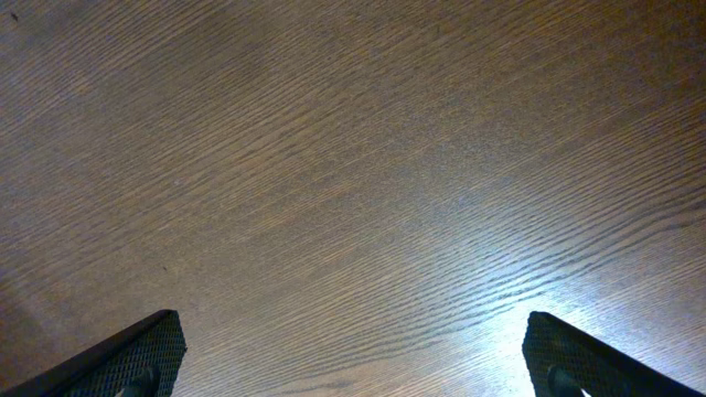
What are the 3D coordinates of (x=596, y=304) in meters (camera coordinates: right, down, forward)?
(0.175, 0.077, 0.252)

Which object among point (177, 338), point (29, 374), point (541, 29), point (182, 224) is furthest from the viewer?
point (29, 374)

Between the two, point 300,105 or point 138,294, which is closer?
point 300,105

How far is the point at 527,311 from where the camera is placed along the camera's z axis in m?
0.254

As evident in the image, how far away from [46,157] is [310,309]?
0.208 metres

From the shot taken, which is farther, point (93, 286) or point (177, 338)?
point (93, 286)

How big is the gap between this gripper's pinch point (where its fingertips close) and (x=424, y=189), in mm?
158

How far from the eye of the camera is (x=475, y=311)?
0.837 feet

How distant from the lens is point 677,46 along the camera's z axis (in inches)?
8.64

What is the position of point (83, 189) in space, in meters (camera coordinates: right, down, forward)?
(-0.183, -0.005, 0.244)

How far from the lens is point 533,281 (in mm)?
250

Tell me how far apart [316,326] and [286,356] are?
33 mm

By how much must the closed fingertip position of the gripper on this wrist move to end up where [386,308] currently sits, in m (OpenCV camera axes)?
(0.027, 0.045, 0.162)

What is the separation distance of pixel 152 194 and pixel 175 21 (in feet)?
0.372

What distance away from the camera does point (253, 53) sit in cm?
22.5

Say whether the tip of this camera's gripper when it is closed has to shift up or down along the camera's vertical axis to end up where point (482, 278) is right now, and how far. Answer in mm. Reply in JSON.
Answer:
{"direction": "down", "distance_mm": 22}

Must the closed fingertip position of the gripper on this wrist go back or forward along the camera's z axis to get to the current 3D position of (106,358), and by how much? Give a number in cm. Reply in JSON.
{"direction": "back", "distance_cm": 2.7}

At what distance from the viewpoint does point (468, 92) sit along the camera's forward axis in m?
0.227

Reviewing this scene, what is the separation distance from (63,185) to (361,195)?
205mm

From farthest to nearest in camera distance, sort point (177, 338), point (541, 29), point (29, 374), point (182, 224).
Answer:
point (29, 374), point (182, 224), point (541, 29), point (177, 338)

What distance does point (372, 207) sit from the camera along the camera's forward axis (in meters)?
0.243

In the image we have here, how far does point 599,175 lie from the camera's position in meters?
0.236

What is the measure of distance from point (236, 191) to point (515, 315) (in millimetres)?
215

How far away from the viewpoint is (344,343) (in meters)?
0.262

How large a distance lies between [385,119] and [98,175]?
198mm

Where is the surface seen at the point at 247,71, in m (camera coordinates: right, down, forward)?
(-0.065, -0.080, 0.227)

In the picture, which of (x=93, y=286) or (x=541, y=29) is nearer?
(x=541, y=29)
